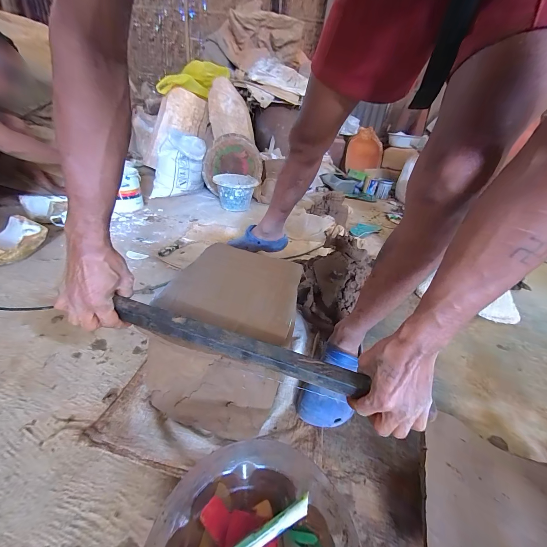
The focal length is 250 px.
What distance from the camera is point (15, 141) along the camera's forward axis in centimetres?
101.1

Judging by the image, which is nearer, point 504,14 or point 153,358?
point 504,14

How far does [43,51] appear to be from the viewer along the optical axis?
1.437m

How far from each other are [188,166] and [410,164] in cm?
154.4

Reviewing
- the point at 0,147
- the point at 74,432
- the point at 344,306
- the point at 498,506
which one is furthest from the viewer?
the point at 0,147

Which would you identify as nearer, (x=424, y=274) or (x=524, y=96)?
(x=524, y=96)

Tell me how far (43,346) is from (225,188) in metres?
1.020

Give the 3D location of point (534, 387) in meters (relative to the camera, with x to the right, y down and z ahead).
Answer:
(0.668, 0.292, 0.651)

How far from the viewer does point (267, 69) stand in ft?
5.874

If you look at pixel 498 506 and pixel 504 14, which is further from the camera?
pixel 498 506

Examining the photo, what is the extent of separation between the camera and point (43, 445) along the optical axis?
449 millimetres

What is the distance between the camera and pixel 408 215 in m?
0.393

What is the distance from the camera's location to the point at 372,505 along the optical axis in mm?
424

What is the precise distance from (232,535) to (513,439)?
1.965 ft

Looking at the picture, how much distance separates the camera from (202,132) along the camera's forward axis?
5.981 feet

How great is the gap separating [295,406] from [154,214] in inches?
45.61

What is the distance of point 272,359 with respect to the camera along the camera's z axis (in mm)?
375

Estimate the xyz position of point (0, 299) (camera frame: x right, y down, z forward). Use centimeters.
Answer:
(-75.4, 7.1, 70.3)

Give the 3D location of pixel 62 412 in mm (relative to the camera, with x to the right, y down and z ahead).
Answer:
(-412, 271, 499)

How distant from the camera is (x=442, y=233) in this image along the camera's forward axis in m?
0.364

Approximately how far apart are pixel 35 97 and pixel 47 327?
4.380 ft

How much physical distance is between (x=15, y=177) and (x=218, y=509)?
1.617 metres

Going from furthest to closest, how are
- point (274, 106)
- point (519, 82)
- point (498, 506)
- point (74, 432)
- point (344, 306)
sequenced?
1. point (274, 106)
2. point (344, 306)
3. point (74, 432)
4. point (498, 506)
5. point (519, 82)
